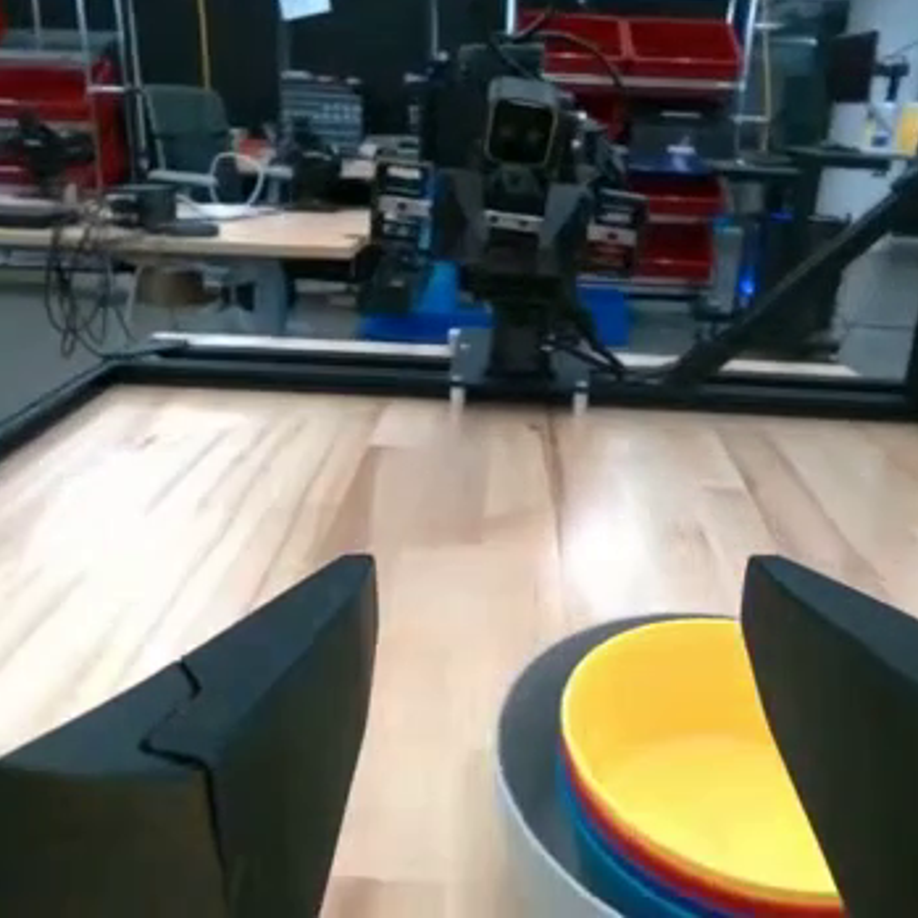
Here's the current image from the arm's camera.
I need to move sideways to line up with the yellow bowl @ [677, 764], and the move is 5.4 cm to the right.
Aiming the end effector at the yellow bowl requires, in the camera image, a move down.
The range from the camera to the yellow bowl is 29.0 cm.
